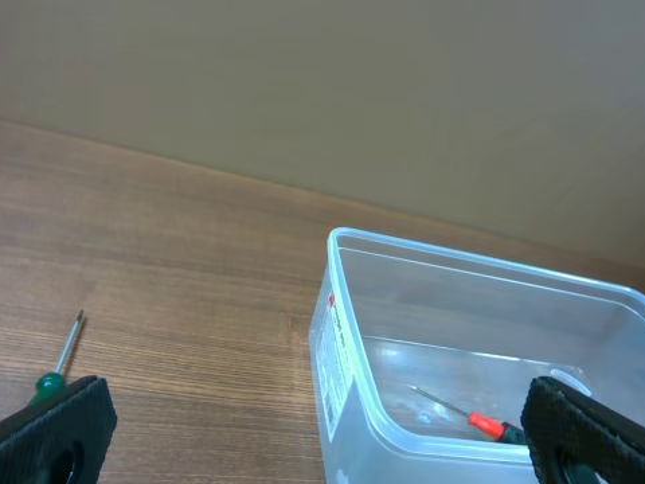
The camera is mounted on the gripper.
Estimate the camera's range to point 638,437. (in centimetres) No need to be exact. The depth is 7 cm.
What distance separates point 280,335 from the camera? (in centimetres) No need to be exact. It's about 36 cm away.
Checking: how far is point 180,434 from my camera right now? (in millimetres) Roughly 259 mm from the viewpoint.
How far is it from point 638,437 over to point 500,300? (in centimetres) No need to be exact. 34 cm
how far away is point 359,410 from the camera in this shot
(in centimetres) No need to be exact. Somewhere near 21 cm.
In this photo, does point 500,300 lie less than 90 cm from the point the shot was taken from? yes
